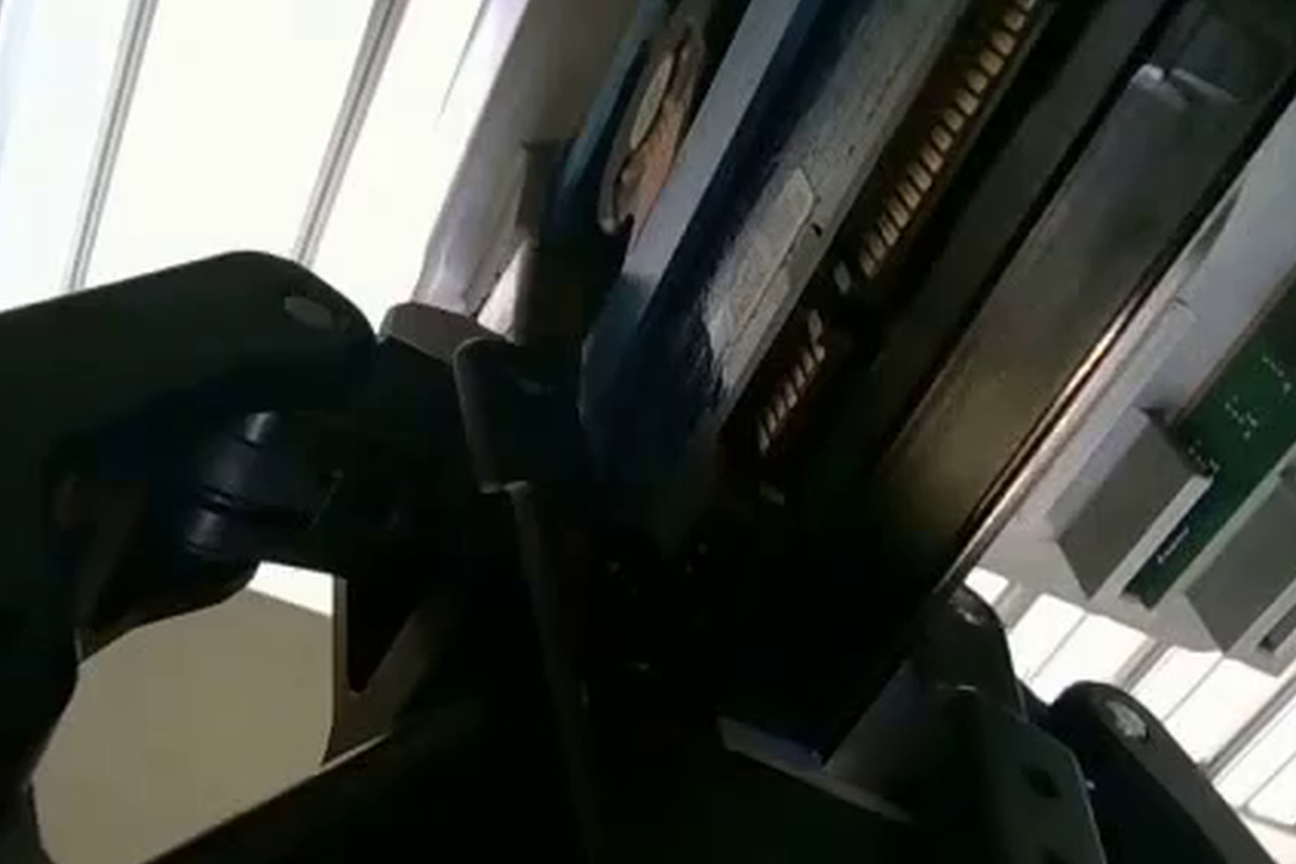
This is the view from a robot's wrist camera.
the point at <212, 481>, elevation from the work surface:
14.0 cm
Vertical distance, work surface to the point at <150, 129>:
0.0 cm
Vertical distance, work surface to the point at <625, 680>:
15.6 cm
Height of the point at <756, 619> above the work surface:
14.2 cm
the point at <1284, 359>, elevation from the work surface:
1.8 cm
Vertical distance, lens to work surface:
22.0 cm
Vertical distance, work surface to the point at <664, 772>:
16.6 cm
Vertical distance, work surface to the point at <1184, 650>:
0.0 cm
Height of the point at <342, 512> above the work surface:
13.6 cm
